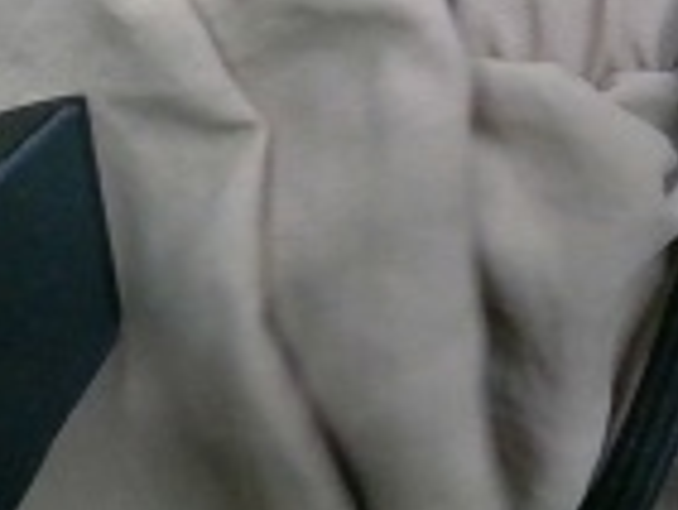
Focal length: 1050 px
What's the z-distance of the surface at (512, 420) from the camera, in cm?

Roughly 9.4 cm from the viewpoint.

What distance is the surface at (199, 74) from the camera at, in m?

I'd estimate 0.099 m.

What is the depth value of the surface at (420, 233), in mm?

It's about 93 mm away.

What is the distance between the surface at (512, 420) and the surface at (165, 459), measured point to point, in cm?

3.3 cm

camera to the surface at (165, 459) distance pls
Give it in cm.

Its depth is about 10.3 cm.

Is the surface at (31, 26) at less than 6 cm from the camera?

Nope.

